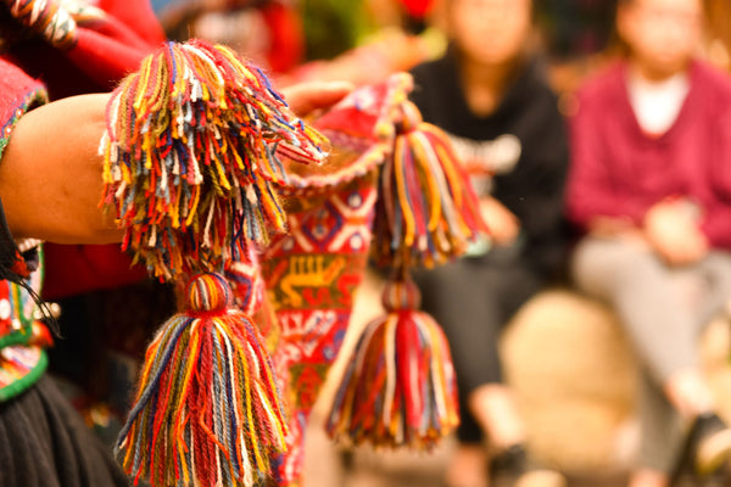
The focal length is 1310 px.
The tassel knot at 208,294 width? 27 mm
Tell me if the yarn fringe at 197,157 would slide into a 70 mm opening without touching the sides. no
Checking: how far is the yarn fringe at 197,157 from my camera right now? 769 mm
